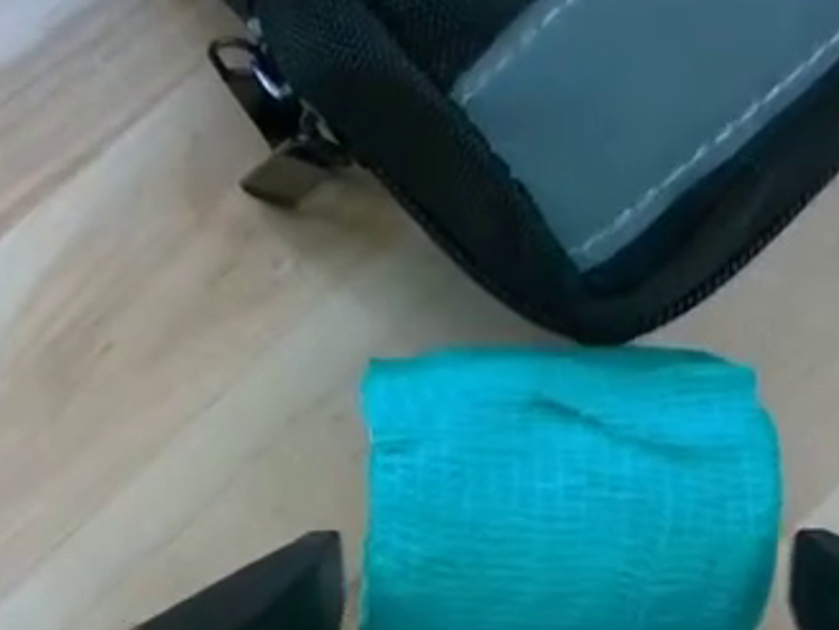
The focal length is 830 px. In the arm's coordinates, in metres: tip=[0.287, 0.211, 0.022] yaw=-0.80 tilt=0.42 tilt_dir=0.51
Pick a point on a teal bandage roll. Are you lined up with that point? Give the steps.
Teal bandage roll: at (575, 468)
Going straight down, the gripper lands at: (575, 559)
Error right in the picture ≈ -0.003 m
Error up in the picture ≈ 0.013 m
Picture right, in the arm's axes = (cos(yaw), sin(yaw)) = (cos(-0.80), sin(-0.80)) = (0.697, -0.717)
Picture up, in the arm's axes = (-sin(yaw), cos(yaw)) = (0.717, 0.697)
Move = error right × picture right + error up × picture up = -0.003 × (0.697, -0.717) + 0.013 × (0.717, 0.697) = (0.007, 0.011) m
Goal = tip + move = (0.287, 0.211) + (0.007, 0.011) = (0.294, 0.222) m
Distance to move = √(0.007² + 0.011²) = 0.013 m
Lined up (within 0.02 m)? 0.013 < 0.02, so yes
